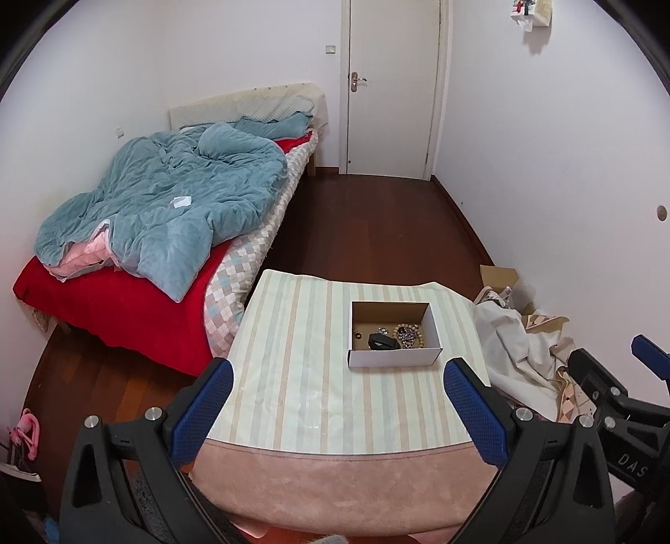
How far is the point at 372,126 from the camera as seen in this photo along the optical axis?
2048 millimetres

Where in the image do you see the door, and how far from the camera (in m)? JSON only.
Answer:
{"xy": [391, 87], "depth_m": 1.751}

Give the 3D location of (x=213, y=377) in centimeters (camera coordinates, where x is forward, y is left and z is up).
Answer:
(8.9, 4.9, -3.7)

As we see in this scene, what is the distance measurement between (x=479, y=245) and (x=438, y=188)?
0.969 m

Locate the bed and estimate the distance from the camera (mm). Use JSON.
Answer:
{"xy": [167, 234], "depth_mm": 588}

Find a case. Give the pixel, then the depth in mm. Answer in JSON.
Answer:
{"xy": [382, 341], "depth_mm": 487}

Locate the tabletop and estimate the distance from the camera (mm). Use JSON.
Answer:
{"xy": [292, 376], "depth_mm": 486}

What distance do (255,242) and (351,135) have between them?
1871 millimetres

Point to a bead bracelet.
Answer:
(413, 334)

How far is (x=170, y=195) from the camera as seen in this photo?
919mm

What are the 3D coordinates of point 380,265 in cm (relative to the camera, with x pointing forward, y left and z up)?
(142.1, -23.8, 10.7)

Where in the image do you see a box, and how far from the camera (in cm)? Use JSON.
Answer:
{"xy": [393, 358], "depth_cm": 47.7}

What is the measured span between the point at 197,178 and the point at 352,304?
1038 mm

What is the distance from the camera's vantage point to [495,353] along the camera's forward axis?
823 millimetres

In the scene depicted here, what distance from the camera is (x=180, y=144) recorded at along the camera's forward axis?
146.0cm

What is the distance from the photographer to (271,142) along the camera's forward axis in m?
1.223

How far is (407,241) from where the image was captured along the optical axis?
159.8cm

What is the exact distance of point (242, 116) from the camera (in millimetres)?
1891

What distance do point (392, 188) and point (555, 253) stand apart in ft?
5.431

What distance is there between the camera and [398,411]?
43.5 cm

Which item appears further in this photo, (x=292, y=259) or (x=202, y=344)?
(x=292, y=259)

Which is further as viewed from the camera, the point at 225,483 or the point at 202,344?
the point at 202,344

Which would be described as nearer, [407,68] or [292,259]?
[292,259]
